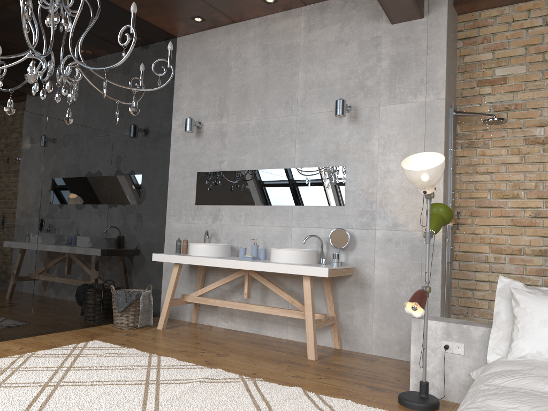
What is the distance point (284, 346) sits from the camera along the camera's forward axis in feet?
14.2

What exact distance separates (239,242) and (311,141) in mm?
1318

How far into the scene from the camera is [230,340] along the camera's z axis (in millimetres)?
4504

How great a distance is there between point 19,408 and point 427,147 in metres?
3.04

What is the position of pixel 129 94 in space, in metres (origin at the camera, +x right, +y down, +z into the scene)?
(-1.58, -1.20, 5.17)

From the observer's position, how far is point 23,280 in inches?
165

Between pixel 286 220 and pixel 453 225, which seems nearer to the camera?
pixel 453 225

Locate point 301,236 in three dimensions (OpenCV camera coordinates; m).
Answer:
(0.27, 0.31, 4.66)

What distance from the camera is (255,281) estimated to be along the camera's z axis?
4.90 meters

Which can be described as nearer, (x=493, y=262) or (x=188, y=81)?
(x=493, y=262)

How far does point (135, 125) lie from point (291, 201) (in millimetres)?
1974

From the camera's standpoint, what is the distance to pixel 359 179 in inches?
172

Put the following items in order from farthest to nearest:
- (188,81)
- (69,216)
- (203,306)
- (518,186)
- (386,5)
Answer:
(188,81), (203,306), (69,216), (386,5), (518,186)

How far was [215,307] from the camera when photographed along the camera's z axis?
515 centimetres

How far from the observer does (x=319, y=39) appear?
186 inches

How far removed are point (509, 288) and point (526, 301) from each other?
11.2 inches

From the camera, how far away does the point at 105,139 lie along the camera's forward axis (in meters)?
4.91

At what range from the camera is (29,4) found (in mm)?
2510

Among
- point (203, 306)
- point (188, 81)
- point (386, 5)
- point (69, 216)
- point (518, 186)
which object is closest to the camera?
point (518, 186)

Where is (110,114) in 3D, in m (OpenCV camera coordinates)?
(-1.71, -0.95, 4.96)

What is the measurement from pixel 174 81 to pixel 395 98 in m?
2.80

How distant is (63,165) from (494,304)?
12.6 feet

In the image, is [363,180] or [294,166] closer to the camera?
[363,180]
